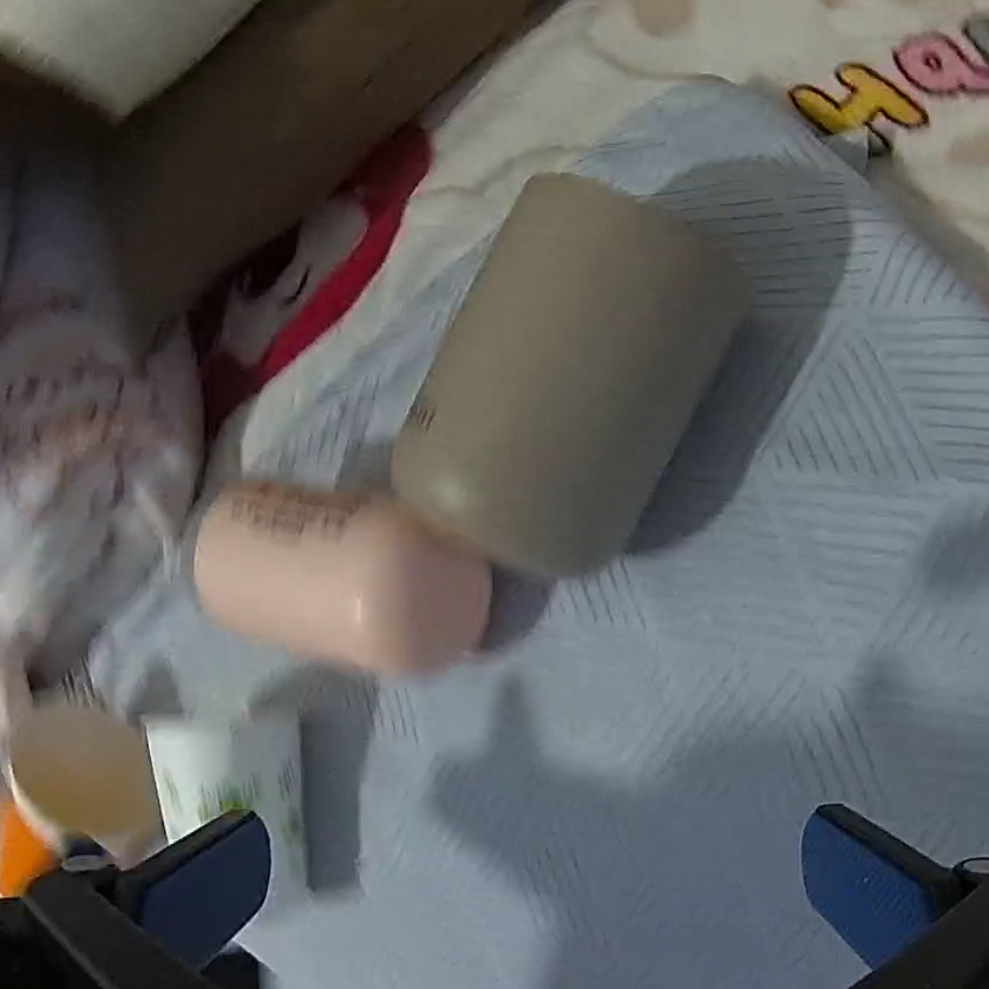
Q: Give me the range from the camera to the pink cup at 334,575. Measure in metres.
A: 0.274 m
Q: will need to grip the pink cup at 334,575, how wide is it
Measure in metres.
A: 0.060 m
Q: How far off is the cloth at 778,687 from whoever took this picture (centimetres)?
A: 24.8 cm
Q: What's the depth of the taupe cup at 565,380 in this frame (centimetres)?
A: 22.3 cm
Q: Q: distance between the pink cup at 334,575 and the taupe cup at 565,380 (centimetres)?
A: 10.1 cm
